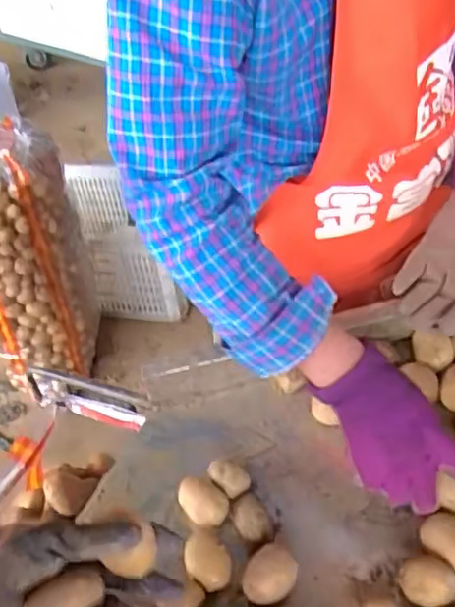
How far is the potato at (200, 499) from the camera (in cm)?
60.3
